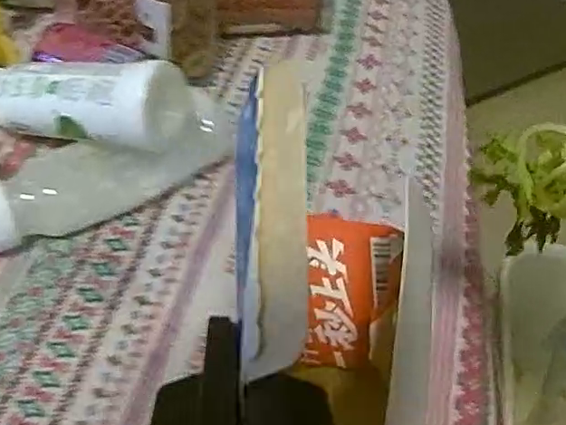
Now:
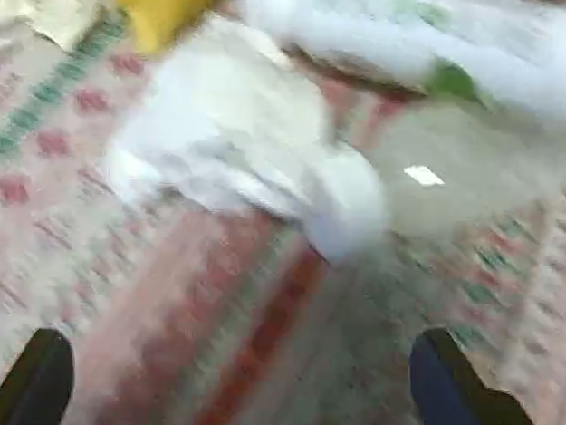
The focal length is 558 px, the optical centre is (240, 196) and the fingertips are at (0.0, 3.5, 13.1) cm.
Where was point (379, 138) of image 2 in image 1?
[18, 171]
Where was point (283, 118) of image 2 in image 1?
out of view
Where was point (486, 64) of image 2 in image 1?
[82, 113]
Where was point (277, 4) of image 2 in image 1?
out of view
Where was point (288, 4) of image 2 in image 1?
out of view
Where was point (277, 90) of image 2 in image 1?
out of view
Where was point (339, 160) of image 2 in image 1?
out of view
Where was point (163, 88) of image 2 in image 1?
out of view
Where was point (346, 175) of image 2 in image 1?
out of view
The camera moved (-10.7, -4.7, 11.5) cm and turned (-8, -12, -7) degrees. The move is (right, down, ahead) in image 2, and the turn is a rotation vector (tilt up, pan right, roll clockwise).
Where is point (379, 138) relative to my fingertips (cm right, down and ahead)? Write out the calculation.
In image 1: (18, 171)
Lens distortion: too large to triangulate
Depth by eye ≈ 19.7 cm
Right of the camera ≈ 5.1 cm
Down from the camera ≈ -2.1 cm
From the fingertips = (right, down, depth) − fingertips = (5.1, -2.1, 19.7) − (0.0, 3.5, 13.1) = (5.1, -5.6, 6.6) cm
Is that point where the fingertips would close? no
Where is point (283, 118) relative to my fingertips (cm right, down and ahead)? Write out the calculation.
In image 1: out of view, so can't triangulate
Depth by eye ≈ 19.1 cm
Right of the camera = (x − centre x) × depth ÷ focal length = (283 − 240) × 19.1 ÷ 558 = 1.5 cm
Down from the camera = (y − centre y) × depth ÷ focal length = (118 − 196) × 19.1 ÷ 558 = -2.7 cm
From the fingertips = (right, down, depth) − fingertips = (1.5, -2.7, 19.1) − (0.0, 3.5, 13.1) = (1.5, -6.2, 6.0) cm
Is that point where the fingertips would close? no
